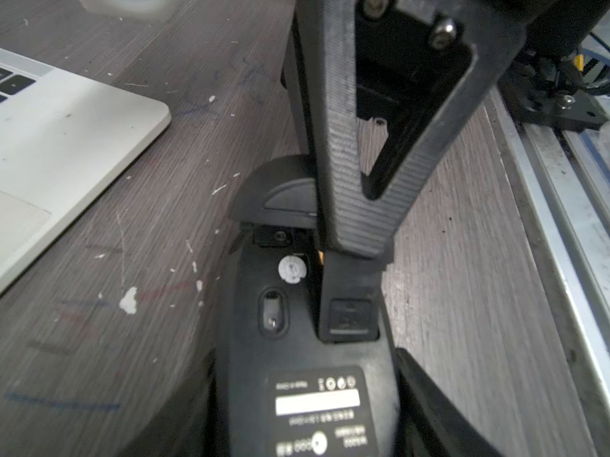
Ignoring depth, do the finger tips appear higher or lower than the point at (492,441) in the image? Higher.
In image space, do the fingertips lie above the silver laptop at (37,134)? No.
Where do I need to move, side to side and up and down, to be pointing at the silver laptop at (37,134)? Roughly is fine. Left 6 inches, up 2 inches.
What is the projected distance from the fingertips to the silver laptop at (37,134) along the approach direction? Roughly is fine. 3 inches.
